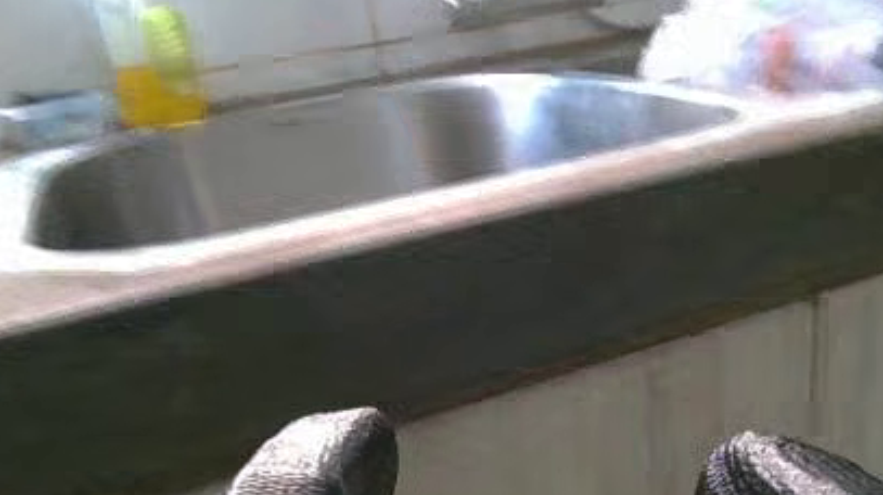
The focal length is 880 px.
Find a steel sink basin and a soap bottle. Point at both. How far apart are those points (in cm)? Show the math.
Steel sink basin: at (267, 166), depth ~ 82.3 cm
Soap bottle: at (146, 35), depth ~ 74.7 cm
Offset in the image plane ~ 12.7 cm
Depth offset = 82.3 - 74.7 = 7.6 cm
Straight-line distance = sqrt(offset in the image plane**2 + depth offset**2) = sqrt(12.7**2 + 7.6**2) = 14.8 cm
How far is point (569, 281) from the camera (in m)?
0.40
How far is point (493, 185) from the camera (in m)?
0.42
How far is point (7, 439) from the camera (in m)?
0.33
